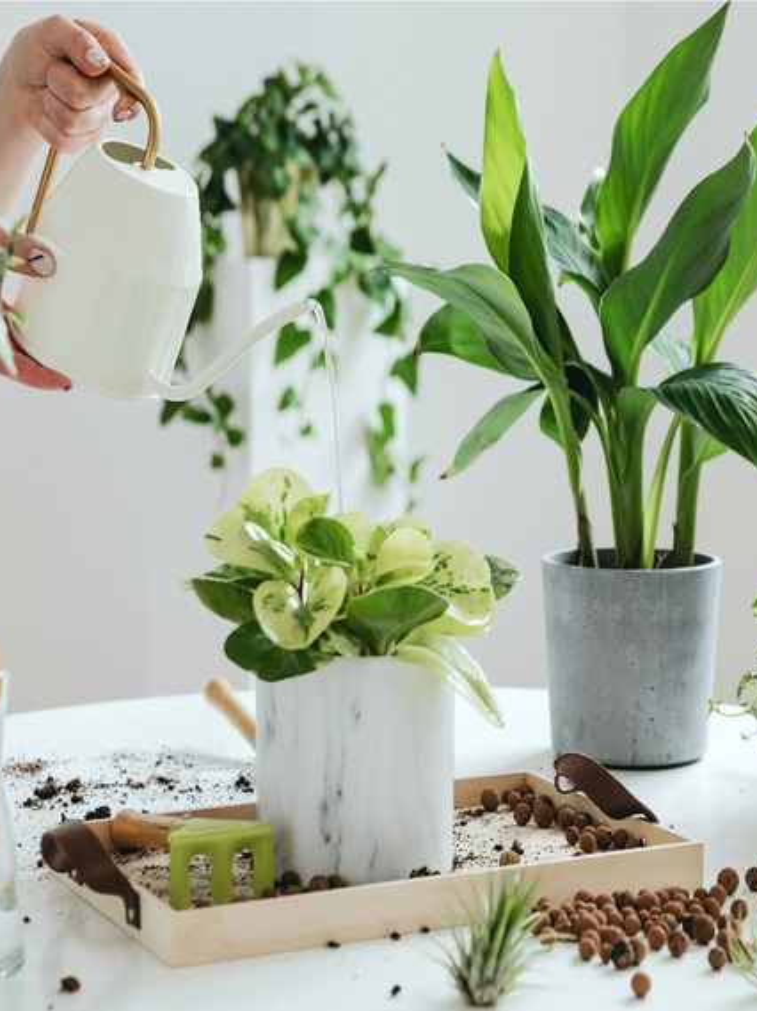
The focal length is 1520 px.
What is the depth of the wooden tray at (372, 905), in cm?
89.3
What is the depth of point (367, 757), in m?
0.930
